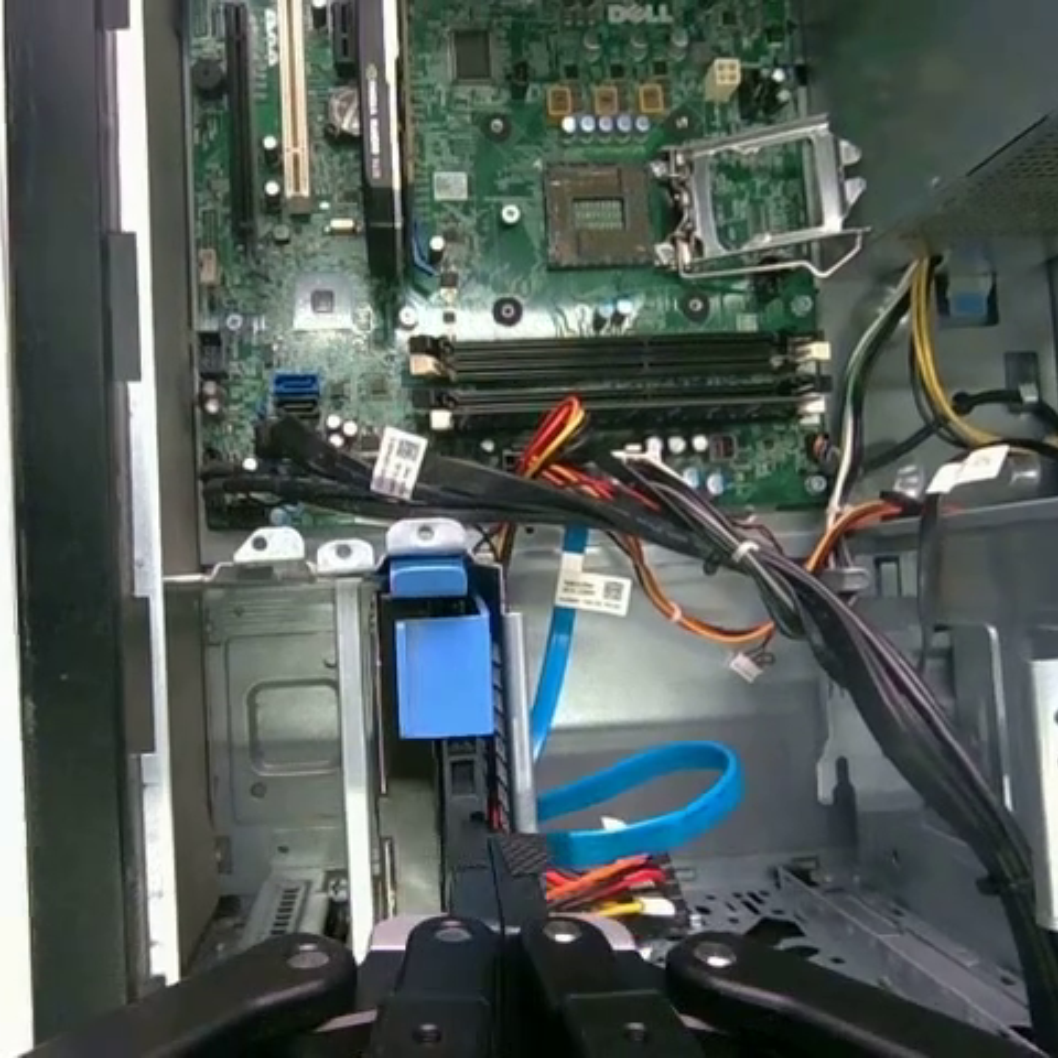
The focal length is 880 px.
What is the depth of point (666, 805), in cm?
34.7
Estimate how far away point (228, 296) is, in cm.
33.2
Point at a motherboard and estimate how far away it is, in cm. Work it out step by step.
Location: (457, 210)
Edge pixels: (197, 254), (805, 254)
Apparent size = 805 - 197 = 608 px
True size ≈ 23.4 cm
Depth = focal length × true size / apparent size = 880 × 23.4 / 608 = 33.9 cm
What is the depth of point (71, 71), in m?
0.177
